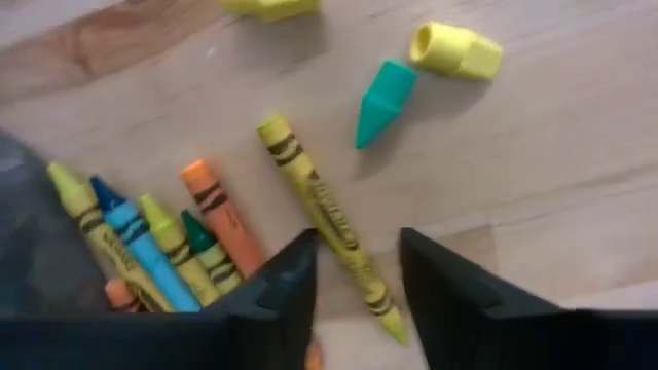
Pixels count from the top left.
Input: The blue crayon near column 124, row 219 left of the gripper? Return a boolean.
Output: true
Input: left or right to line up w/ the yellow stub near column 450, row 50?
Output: right
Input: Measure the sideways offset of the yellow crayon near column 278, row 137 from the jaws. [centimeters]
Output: left: 2.5 cm
